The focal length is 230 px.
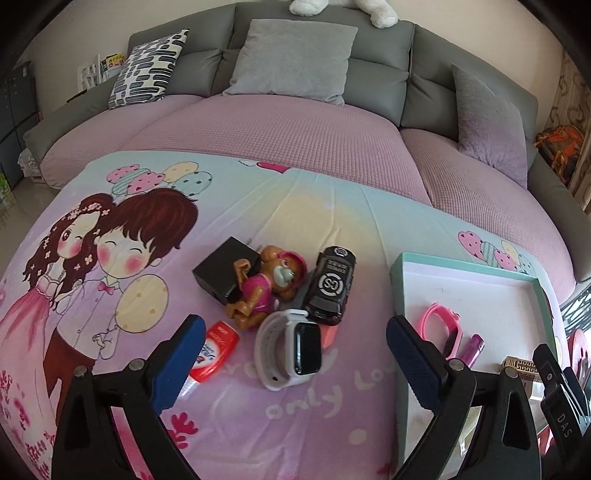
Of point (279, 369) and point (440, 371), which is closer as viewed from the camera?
point (440, 371)

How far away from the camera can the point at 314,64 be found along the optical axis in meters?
0.533

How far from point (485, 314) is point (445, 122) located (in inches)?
30.11

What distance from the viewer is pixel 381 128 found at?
54.4 centimetres

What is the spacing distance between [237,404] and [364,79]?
927 mm

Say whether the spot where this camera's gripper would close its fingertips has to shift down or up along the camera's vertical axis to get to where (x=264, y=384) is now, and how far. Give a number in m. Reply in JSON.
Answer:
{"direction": "down", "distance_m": 0.062}

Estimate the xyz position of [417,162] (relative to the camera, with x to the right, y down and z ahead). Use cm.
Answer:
(33.1, -24.7, 51.1)

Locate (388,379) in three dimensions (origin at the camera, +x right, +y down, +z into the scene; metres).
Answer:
(0.080, 0.106, 0.160)

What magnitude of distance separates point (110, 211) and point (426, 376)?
366 mm

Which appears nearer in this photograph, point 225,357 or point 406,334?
point 406,334

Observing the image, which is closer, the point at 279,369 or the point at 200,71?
the point at 279,369

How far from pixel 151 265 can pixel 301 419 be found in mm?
202

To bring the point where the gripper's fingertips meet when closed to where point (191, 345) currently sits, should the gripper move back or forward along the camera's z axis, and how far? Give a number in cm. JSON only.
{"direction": "back", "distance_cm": 3.9}

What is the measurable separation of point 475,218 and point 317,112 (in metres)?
0.463

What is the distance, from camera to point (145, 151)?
0.359m

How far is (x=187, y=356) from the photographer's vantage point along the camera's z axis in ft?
0.279

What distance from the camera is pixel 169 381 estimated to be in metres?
0.067

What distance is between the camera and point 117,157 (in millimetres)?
338

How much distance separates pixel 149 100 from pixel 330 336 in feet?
3.435

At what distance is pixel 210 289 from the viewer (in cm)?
18.1

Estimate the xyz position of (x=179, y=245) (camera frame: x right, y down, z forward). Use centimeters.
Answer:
(-12.2, -1.0, 22.0)

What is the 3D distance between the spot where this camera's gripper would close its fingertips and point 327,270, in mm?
52

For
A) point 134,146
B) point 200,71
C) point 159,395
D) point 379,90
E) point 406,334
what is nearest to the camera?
point 159,395

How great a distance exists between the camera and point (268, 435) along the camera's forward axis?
12.9cm

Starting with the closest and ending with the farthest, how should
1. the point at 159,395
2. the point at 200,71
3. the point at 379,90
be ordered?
the point at 159,395, the point at 379,90, the point at 200,71

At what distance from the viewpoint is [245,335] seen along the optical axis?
0.178m

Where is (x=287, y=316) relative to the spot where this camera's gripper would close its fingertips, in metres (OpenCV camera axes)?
(-0.004, 0.007, 0.019)
